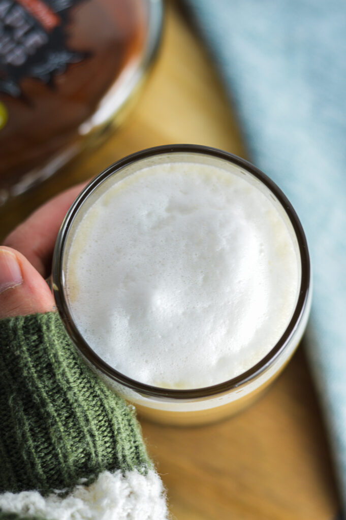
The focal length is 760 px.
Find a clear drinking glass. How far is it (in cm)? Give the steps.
Pixel: (220, 392)
Endpoints: (154, 149), (212, 421)
Apparent span = √((212 − 154)² + (421 − 149)²) = 278 px
Actual span ≈ 8.6 cm
Depth = focal length × actual span ÷ apparent span = 760 × 8.6 ÷ 278 = 23.5 cm
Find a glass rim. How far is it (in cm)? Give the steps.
Pixel: (159, 389)
Endpoints: (53, 271), (309, 283)
Apparent span = √((309 − 53)² + (283 − 271)²) = 256 px
Actual span ≈ 7.7 cm
Depth = focal length × actual span ÷ apparent span = 760 × 7.7 ÷ 256 = 22.9 cm
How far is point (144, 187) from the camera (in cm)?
24.4
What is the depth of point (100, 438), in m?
0.242
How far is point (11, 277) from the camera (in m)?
0.256
